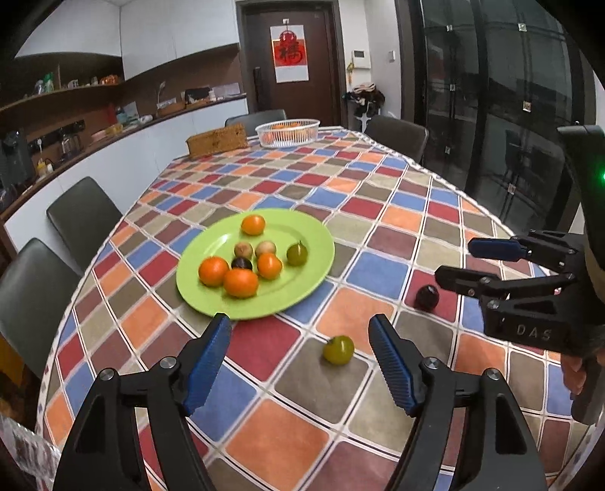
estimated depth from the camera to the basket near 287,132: 80 centimeters.
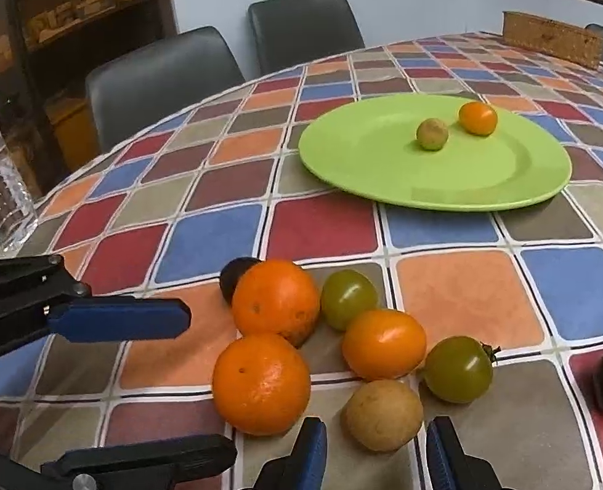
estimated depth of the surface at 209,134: 42 centimeters.
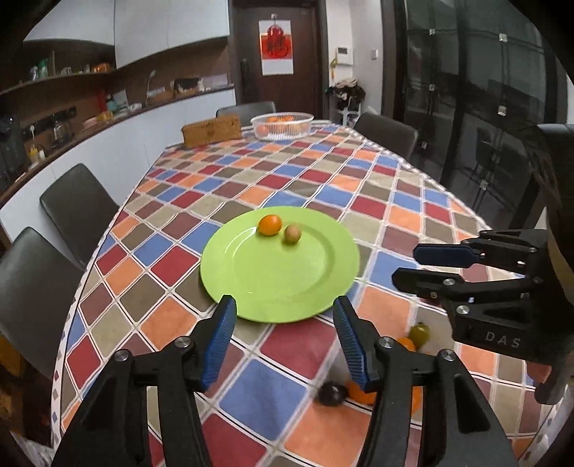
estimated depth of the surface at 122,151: 115 centimeters.
